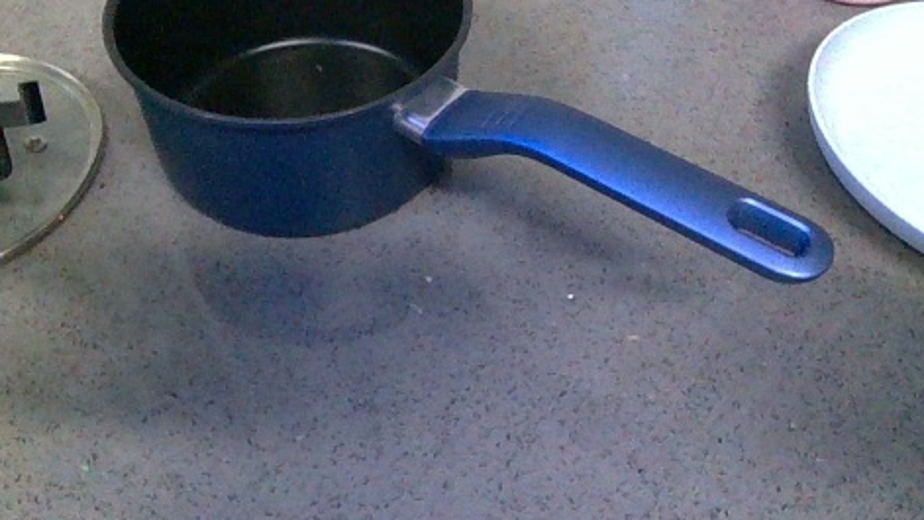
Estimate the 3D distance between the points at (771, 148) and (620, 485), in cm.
22.8
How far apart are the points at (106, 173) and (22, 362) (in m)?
0.12
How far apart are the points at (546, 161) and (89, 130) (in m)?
0.27
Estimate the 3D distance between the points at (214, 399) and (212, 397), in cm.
0.1
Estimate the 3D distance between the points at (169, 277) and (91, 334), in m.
0.04
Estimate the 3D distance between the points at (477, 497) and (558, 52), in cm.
29.4
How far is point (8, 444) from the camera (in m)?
0.32
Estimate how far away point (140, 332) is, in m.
0.35
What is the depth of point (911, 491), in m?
0.31
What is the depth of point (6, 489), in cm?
30.3
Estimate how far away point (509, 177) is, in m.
0.41
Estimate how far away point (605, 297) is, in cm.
36.7
